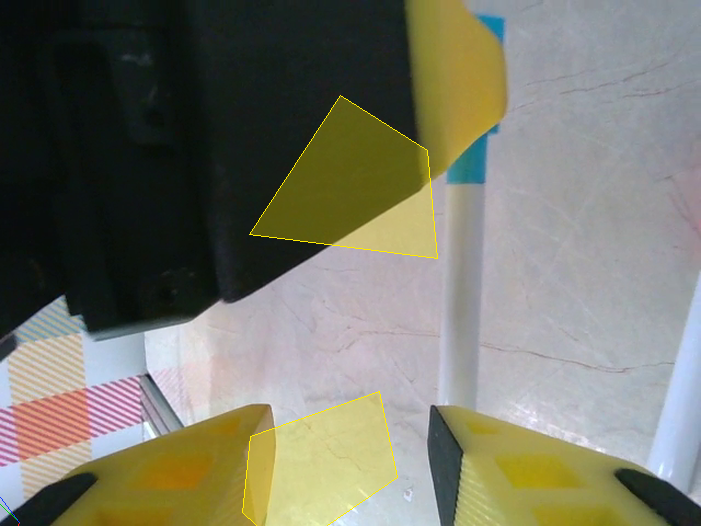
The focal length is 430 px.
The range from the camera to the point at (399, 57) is 6.3 cm.
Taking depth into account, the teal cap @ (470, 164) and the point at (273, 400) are 27.2 cm apart.
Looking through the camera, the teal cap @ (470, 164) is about 9.4 cm away.
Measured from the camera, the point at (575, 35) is 13.3 cm away.
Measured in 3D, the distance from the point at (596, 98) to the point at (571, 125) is 1.0 cm.
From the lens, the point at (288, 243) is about 6.2 cm away.
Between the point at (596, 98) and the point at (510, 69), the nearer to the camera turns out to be the point at (596, 98).
